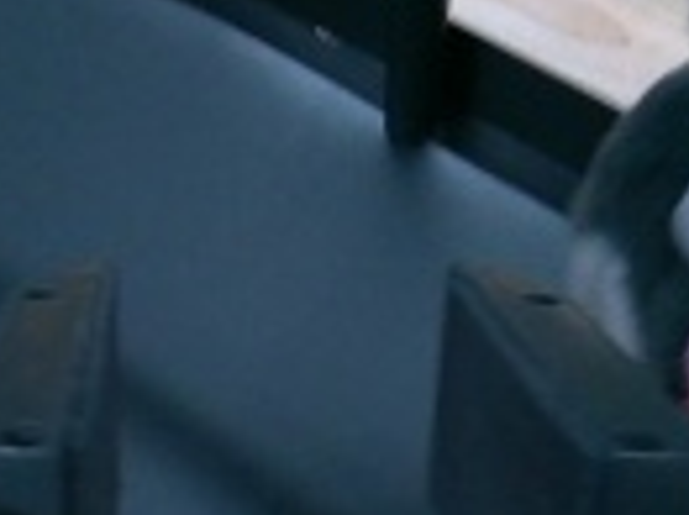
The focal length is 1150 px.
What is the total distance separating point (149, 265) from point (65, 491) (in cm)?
18.2

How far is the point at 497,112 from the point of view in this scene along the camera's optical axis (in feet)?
0.858

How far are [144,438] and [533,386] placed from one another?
0.533 feet

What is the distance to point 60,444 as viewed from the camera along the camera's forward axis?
0.247 ft

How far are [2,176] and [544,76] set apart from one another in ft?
0.407

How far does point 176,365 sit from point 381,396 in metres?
0.044

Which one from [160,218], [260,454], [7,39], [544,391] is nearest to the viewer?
[544,391]

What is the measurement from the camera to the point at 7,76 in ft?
0.902

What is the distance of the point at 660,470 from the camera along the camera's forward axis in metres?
0.078

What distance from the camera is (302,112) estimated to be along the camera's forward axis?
10.61 inches

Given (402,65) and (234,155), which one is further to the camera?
(234,155)

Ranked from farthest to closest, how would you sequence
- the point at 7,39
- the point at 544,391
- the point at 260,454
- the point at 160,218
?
the point at 7,39, the point at 160,218, the point at 260,454, the point at 544,391

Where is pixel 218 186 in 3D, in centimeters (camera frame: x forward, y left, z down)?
(26.2, 2.9, -1.6)

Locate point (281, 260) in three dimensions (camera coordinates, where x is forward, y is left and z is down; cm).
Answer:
(25.4, 1.5, 0.1)

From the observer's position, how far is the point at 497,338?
9.6cm

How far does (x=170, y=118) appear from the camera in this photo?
270 millimetres

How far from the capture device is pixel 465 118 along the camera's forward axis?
10.44 inches

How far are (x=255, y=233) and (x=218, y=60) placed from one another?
47mm

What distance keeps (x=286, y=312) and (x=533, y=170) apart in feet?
0.206

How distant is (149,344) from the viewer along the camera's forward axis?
24.6cm

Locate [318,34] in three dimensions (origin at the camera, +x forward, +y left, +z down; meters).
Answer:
(0.275, 0.007, -0.053)

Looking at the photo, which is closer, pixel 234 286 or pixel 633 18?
pixel 234 286

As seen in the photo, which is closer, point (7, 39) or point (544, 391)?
point (544, 391)
